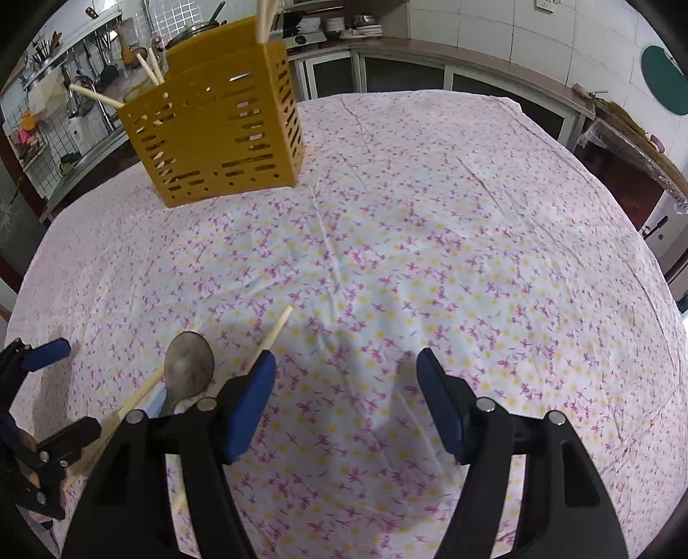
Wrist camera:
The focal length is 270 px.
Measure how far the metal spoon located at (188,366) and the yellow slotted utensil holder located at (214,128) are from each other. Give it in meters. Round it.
Just about 0.18 meters.

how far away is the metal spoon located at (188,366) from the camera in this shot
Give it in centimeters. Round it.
Approximately 13 centimeters.

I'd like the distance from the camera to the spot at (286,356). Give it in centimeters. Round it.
Roughly 14 centimeters from the viewpoint.

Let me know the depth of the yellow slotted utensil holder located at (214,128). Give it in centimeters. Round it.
Roughly 17 centimeters.

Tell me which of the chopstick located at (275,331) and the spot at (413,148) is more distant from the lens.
It would be the spot at (413,148).

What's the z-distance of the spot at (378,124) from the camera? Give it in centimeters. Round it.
Somewhere near 27 centimeters.

